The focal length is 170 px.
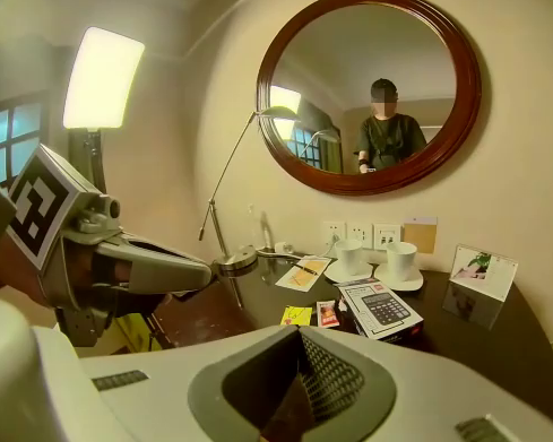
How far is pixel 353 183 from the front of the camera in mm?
504

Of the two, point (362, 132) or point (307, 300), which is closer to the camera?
point (307, 300)

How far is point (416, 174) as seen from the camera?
0.376 m

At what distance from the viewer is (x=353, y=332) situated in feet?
0.906

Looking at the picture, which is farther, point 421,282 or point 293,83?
point 293,83

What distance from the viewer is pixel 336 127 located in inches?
20.07

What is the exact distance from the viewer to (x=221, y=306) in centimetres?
44.4

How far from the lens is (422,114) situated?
33.6cm

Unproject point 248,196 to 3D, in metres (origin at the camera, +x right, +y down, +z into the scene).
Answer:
(-0.143, -0.126, 0.866)

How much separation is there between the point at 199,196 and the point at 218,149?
1.349 feet

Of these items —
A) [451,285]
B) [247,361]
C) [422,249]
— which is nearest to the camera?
[247,361]

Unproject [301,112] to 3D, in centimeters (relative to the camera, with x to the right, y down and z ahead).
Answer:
(8.3, -40.2, 57.6)

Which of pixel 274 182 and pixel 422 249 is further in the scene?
pixel 274 182

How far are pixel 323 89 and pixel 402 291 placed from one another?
67.3 cm

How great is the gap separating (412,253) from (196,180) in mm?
1301

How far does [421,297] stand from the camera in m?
0.306

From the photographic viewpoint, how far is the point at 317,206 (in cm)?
63.0

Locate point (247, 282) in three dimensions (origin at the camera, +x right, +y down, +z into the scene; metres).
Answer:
(-0.103, 0.206, 0.557)

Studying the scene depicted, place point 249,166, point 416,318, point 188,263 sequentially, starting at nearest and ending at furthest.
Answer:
point 188,263, point 416,318, point 249,166

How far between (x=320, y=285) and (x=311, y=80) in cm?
69.9

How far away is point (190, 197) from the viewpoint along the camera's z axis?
3.961 ft

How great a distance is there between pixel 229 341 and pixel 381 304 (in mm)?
337

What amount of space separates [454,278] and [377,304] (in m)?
0.290
